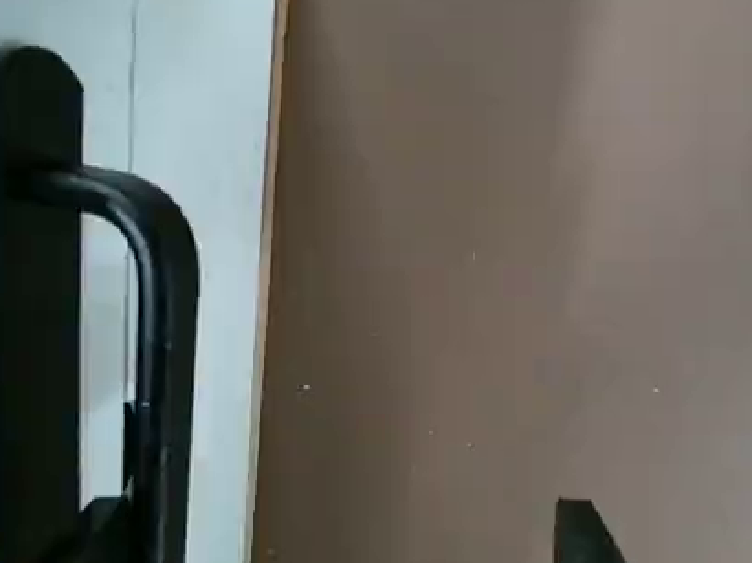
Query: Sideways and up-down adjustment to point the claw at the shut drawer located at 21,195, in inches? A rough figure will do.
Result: Translate 2 in to the left and 3 in up.
